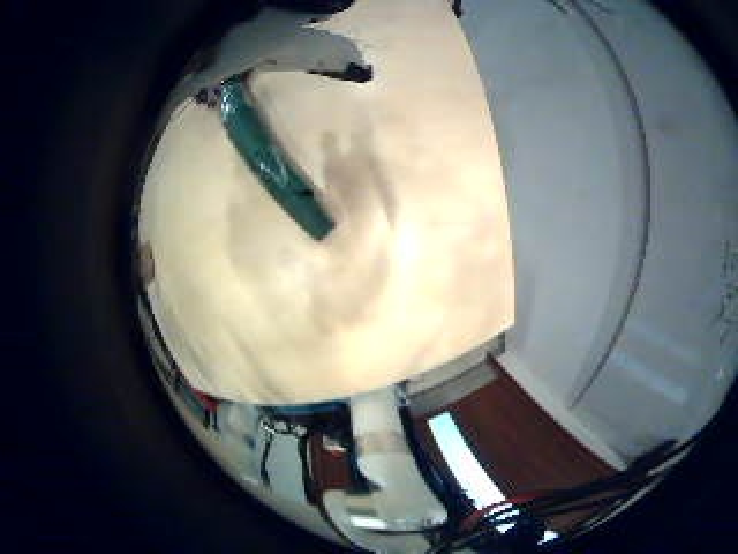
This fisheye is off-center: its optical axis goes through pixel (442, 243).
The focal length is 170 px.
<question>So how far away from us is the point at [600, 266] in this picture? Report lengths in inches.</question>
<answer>20.8</answer>
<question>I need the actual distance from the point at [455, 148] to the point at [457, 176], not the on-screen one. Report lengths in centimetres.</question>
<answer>4.0</answer>
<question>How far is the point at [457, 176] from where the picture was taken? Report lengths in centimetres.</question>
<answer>23.2</answer>
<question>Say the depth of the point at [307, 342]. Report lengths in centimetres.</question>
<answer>18.8</answer>
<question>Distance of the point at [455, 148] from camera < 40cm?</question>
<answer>yes</answer>
